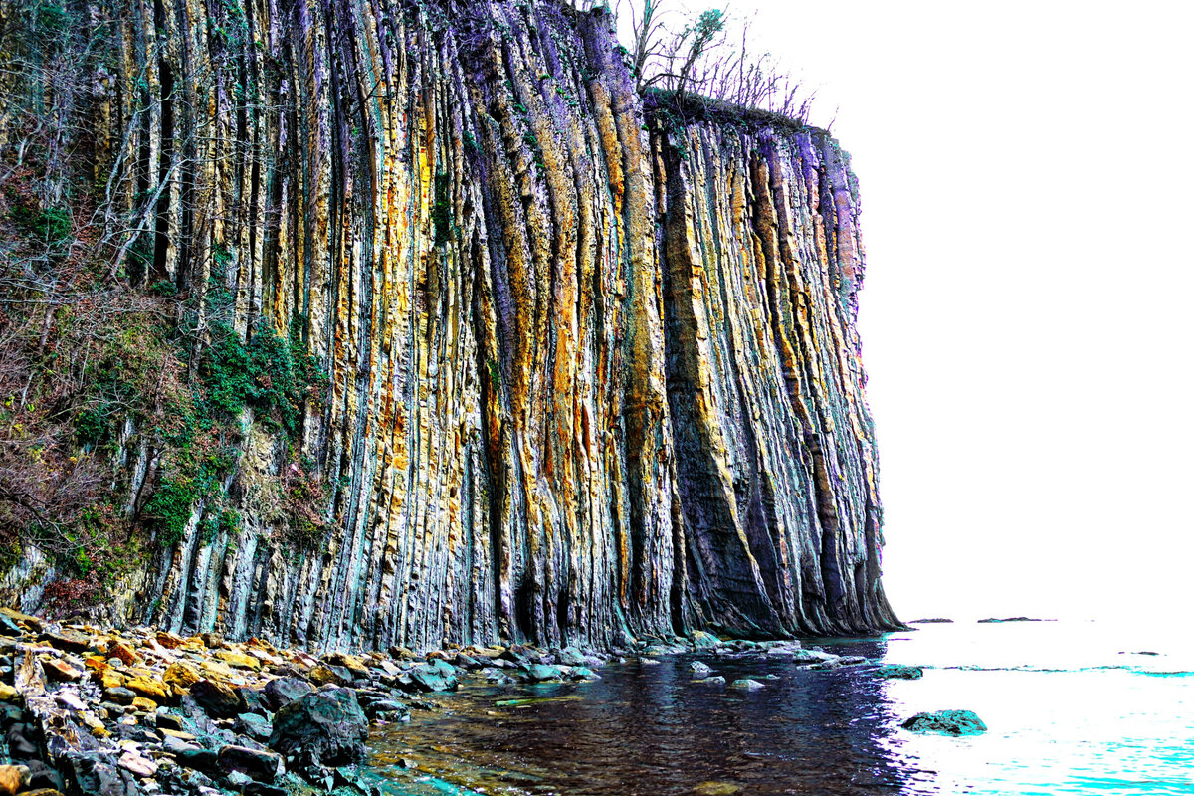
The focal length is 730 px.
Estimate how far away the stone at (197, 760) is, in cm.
510.9
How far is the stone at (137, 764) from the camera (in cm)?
458.6
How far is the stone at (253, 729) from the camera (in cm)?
662.9
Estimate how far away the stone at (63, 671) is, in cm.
588.3
